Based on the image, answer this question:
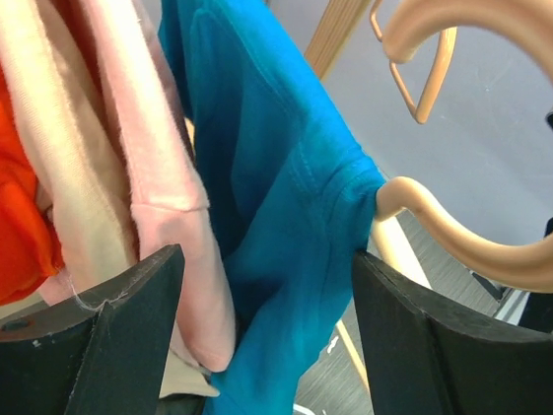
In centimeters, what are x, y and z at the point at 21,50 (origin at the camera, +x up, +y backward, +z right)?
(5.1, -12.3, -8.3)

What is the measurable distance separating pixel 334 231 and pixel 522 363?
9.5 cm

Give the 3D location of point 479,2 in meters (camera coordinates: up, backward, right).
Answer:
(0.036, -0.068, 0.036)

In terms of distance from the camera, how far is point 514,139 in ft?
1.873

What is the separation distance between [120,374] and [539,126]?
621mm

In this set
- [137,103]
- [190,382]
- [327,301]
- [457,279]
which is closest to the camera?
[137,103]

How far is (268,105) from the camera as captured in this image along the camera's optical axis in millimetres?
162

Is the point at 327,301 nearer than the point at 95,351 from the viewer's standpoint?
No

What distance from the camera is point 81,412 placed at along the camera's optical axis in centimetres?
7.0

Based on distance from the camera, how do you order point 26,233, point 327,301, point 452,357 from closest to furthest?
point 452,357 < point 327,301 < point 26,233

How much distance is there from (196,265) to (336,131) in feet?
0.273

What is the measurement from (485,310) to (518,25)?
0.695 metres

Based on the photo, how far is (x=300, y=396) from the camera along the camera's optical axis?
515mm

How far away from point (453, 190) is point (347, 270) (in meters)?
0.616

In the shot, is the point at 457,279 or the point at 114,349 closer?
the point at 114,349

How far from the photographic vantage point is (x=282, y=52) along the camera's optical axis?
15.7 cm

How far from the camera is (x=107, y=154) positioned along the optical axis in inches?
6.19

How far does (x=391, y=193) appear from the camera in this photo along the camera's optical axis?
0.118 meters

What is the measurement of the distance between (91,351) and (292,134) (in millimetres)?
108

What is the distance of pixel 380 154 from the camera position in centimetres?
77.6

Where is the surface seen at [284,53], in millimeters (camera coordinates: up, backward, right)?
(62, -157, 3)

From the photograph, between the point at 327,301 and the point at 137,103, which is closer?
the point at 137,103

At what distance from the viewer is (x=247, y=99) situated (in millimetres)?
172
